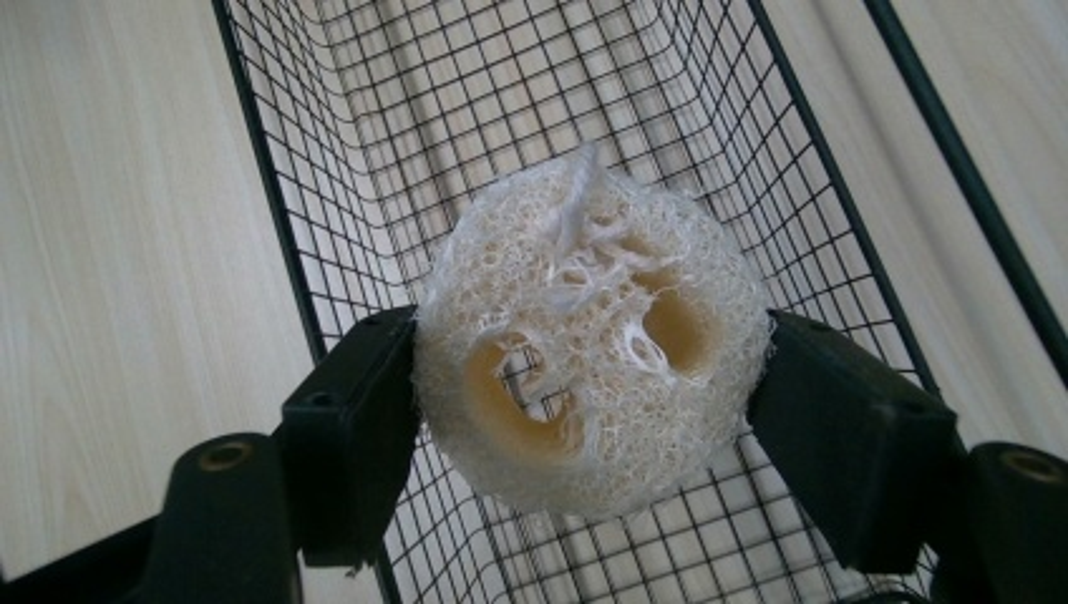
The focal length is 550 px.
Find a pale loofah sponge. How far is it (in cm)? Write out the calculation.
Location: (595, 323)
Endpoints: (504, 499), (667, 195)
Apparent size = √((667 − 504)² + (499 − 195)²) = 345 px
Actual size ≈ 5.0 cm
Distance = focal length × actual size / apparent size = 550 × 5.0 / 345 = 8.0 cm
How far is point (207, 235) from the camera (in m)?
0.249
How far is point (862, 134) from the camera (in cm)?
21.3
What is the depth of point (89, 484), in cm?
24.3
